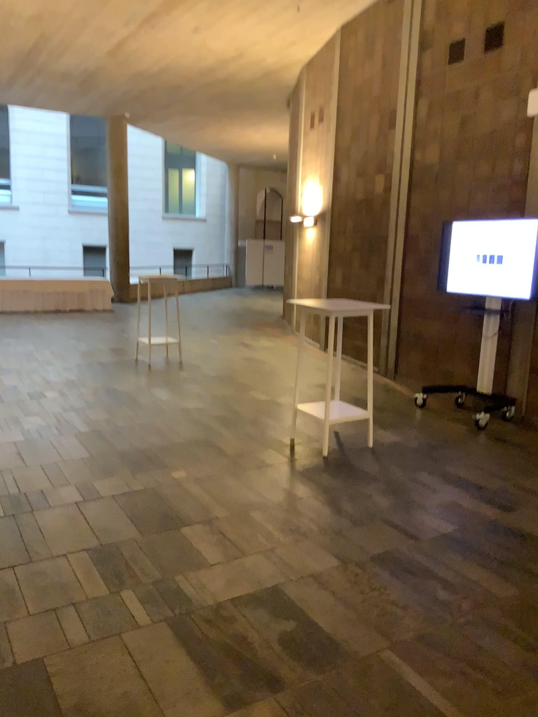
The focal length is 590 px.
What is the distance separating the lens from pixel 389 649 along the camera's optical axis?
7.77 ft

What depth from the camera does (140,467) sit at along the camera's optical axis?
4.16 m

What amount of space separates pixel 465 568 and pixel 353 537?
1.97 ft

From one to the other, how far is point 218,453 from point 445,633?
7.68ft

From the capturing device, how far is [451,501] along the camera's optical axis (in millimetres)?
3754

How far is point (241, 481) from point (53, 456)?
4.62ft

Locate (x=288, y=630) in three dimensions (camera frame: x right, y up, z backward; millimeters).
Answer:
(86, -1165, -2461)

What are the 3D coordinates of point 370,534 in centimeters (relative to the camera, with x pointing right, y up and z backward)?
(57, -103, -330)

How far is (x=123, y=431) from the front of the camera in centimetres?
489

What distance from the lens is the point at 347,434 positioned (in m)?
4.82

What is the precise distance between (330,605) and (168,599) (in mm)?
727

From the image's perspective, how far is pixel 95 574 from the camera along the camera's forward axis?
9.25ft

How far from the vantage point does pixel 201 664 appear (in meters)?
2.25

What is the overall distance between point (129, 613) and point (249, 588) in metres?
0.55

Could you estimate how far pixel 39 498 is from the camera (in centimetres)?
360

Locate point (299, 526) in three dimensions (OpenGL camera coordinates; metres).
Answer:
(0.18, -1.01, -3.38)

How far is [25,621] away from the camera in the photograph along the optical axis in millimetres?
2469
